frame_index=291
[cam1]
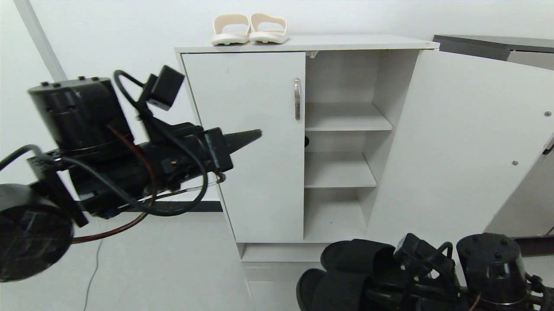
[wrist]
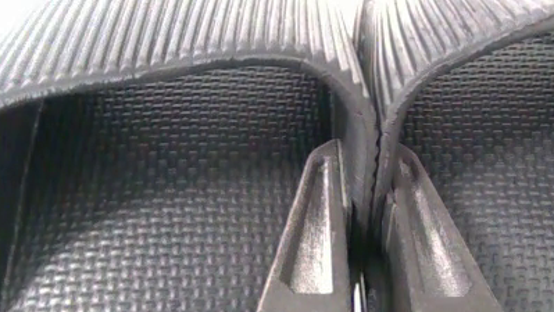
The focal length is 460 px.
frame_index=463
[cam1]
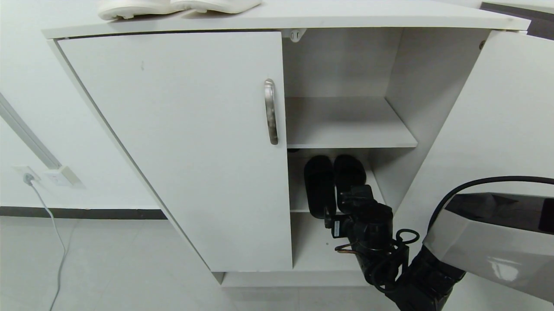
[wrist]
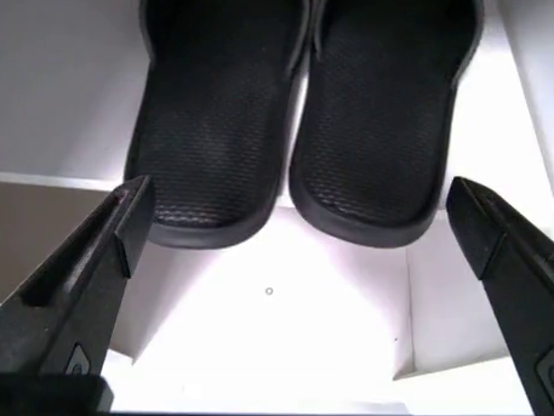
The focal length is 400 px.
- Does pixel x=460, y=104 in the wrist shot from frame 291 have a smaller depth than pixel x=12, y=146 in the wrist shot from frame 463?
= Yes
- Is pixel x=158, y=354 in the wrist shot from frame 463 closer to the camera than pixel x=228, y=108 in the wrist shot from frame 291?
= No
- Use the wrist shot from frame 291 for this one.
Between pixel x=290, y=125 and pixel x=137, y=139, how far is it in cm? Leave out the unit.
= 5.2
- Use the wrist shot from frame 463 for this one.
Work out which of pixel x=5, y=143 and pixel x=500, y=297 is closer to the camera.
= pixel x=500, y=297
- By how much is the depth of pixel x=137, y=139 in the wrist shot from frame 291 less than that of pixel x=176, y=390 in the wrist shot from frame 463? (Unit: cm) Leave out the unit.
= 17.7
